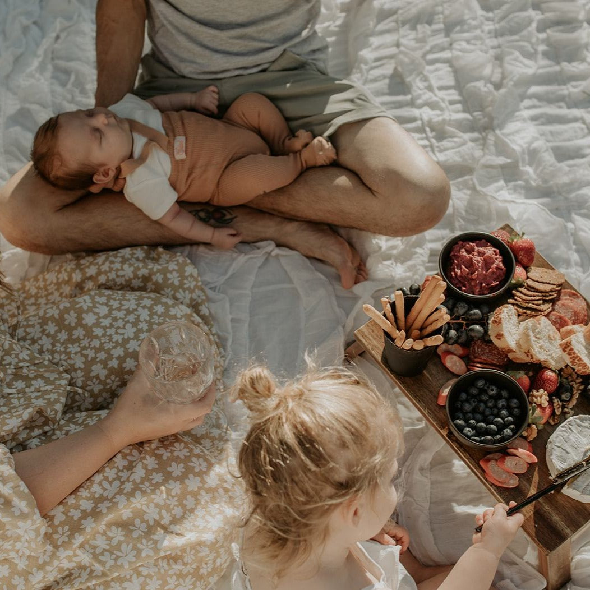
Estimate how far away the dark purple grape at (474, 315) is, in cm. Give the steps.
Edges: (464, 316), (483, 316)
True size ≈ 3.9 cm
Size in pixels = 483 - 464 = 19 px
Focal length ≈ 690 px
Depth = focal length · true size / size in pixels = 690 · 3.9 / 19 = 141.6 cm
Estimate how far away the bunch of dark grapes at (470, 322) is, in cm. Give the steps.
Edges: (443, 328), (487, 328)
True size ≈ 9.2 cm
Size in pixels = 487 - 443 = 44 px
Depth = focal length · true size / size in pixels = 690 · 9.2 / 44 = 144.3 cm
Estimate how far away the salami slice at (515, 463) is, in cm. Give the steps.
Edges: (498, 459), (527, 469)
True size ≈ 5.8 cm
Size in pixels = √((527 - 498)² + (469 - 459)²) = 31 px
Depth = focal length · true size / size in pixels = 690 · 5.8 / 31 = 129.1 cm
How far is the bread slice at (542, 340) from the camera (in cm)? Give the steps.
Edges: (542, 316), (542, 366)
True size ≈ 9.8 cm
Size in pixels = 366 - 316 = 50 px
Depth = focal length · true size / size in pixels = 690 · 9.8 / 50 = 135.2 cm
